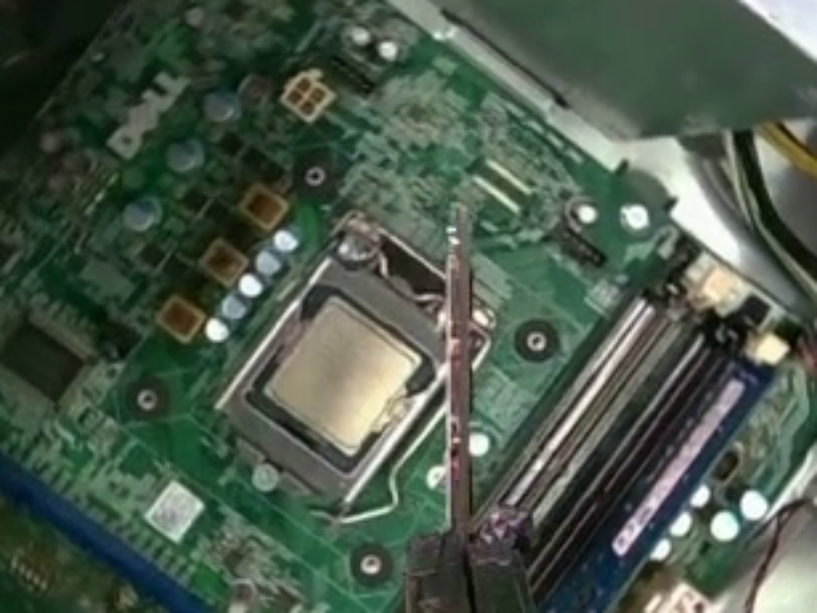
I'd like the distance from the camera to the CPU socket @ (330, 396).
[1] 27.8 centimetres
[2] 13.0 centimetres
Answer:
1
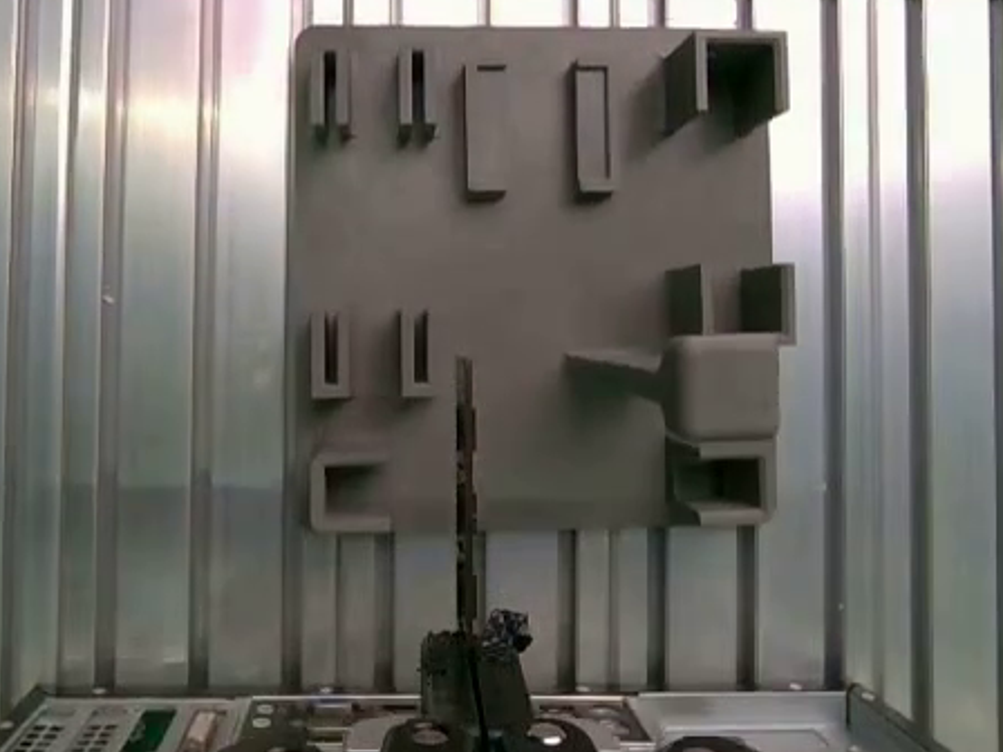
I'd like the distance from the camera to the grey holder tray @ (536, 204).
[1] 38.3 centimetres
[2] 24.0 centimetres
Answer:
1
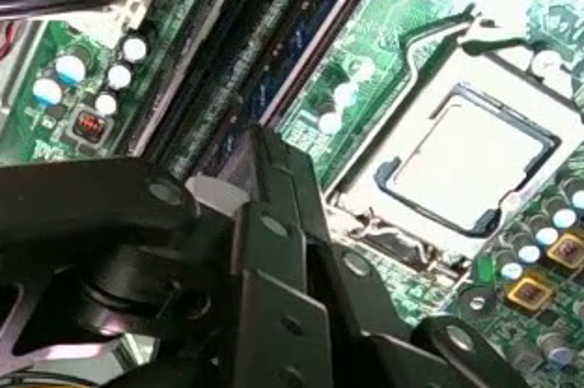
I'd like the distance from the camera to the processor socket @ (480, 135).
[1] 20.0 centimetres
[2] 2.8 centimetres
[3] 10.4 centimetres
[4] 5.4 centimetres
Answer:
1
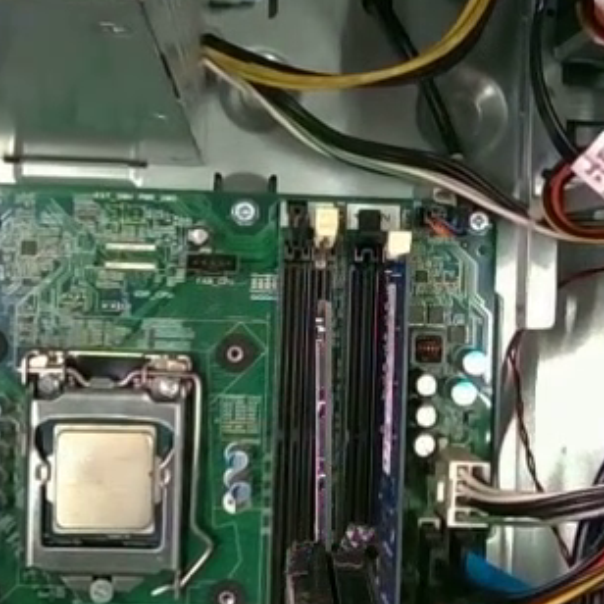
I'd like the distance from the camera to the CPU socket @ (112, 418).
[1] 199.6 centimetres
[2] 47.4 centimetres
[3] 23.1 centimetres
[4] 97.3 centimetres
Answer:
3
